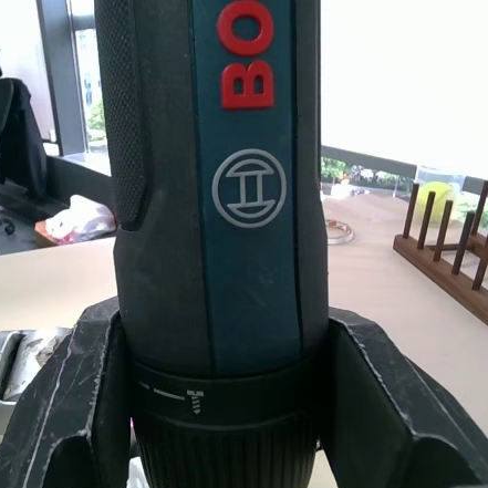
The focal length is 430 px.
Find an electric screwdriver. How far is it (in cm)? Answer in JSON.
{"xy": [211, 80], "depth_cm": 6.1}
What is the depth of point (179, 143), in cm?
6.3
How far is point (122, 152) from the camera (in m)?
0.067
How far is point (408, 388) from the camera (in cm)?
6.2
